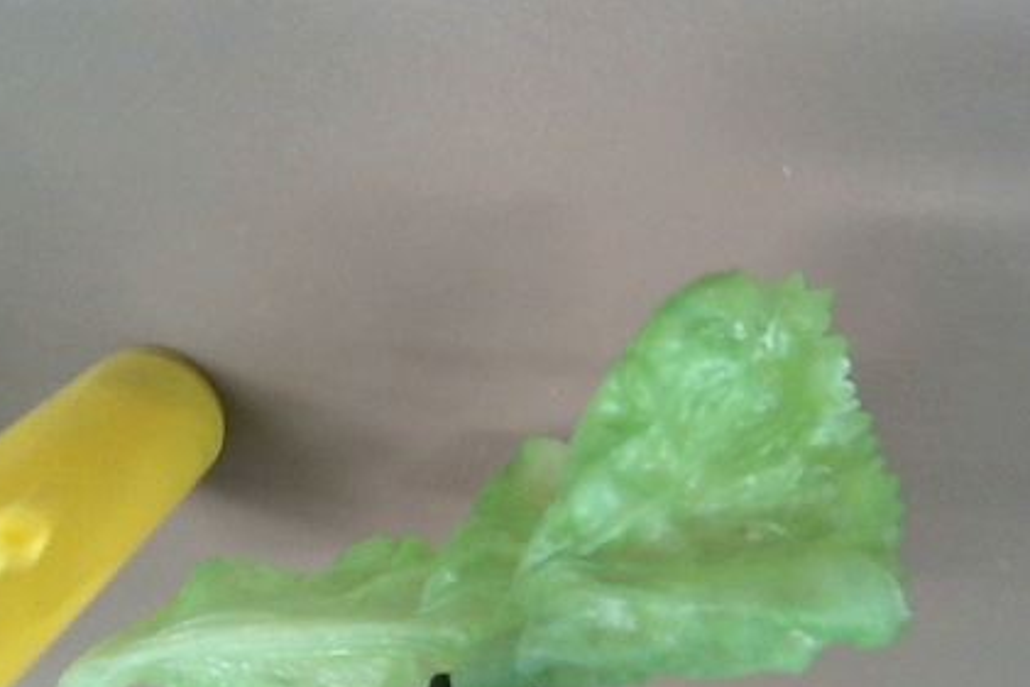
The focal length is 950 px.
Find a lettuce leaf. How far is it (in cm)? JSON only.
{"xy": [708, 531], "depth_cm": 14.7}
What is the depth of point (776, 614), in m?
0.15
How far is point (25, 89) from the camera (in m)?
0.27
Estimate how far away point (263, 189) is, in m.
0.27
